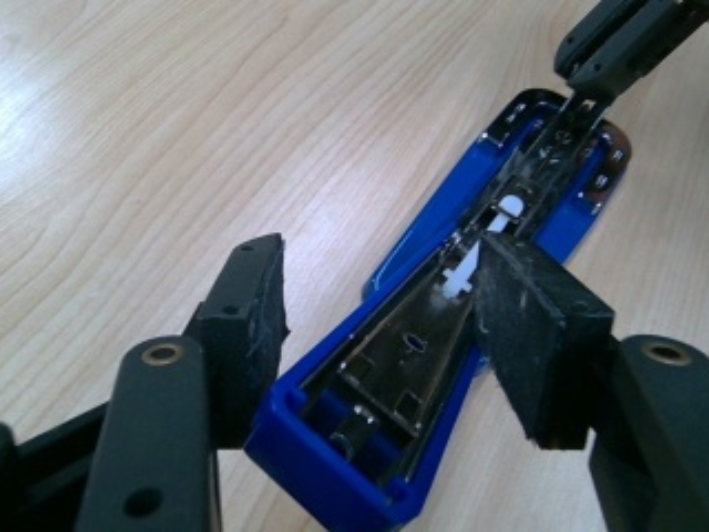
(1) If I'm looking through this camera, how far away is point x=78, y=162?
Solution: Somewhere near 18.7 cm.
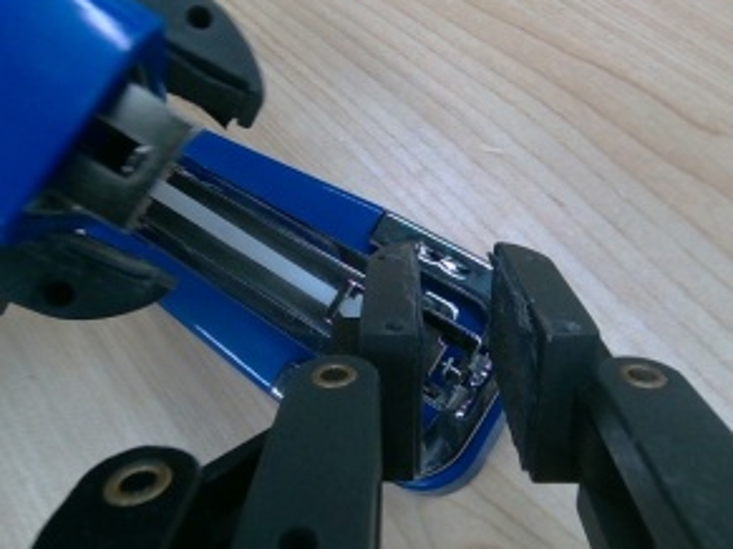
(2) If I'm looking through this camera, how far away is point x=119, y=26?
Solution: Somewhere near 5.2 cm.
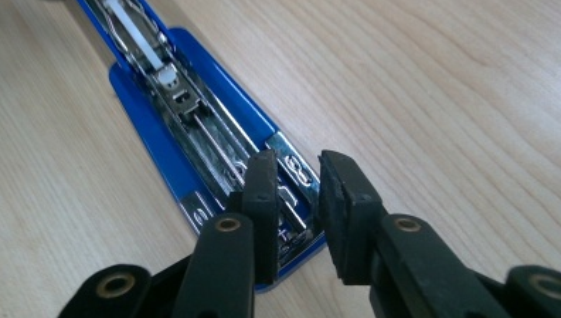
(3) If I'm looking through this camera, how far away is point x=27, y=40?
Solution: Somewhere near 17.4 cm.
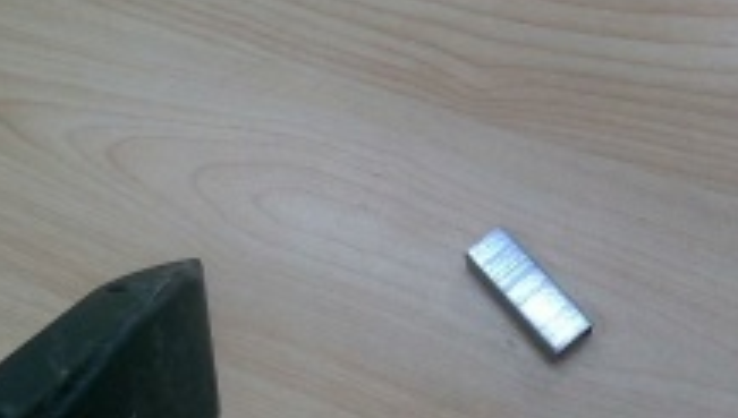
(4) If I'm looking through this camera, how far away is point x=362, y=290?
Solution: Somewhere near 19.9 cm.
